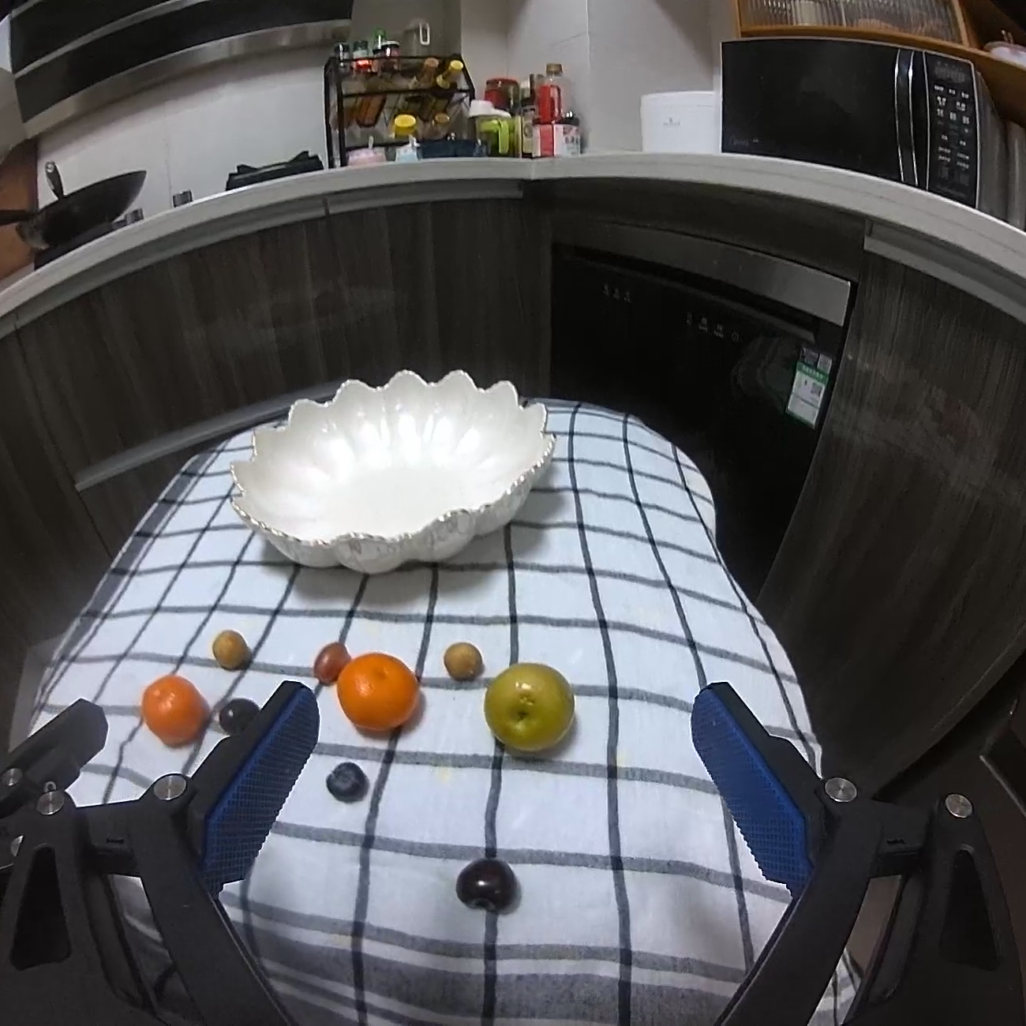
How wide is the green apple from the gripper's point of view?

4.7 centimetres

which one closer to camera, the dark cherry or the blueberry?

the dark cherry

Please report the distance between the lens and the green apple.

23.5 centimetres

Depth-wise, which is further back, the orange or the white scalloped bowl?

the white scalloped bowl

